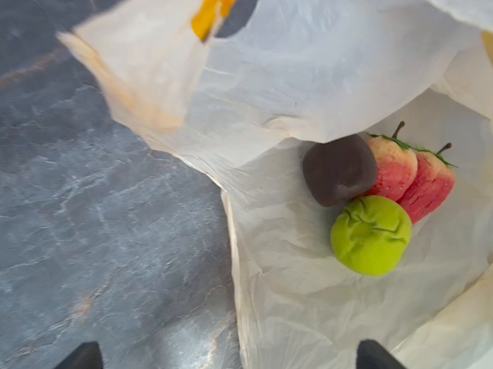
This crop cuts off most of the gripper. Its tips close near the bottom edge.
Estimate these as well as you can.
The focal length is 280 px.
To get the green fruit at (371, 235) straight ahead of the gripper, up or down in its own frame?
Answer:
Down
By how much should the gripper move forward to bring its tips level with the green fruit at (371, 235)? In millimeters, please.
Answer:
141 mm
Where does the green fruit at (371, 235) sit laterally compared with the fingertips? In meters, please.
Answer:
Right by 0.130 m
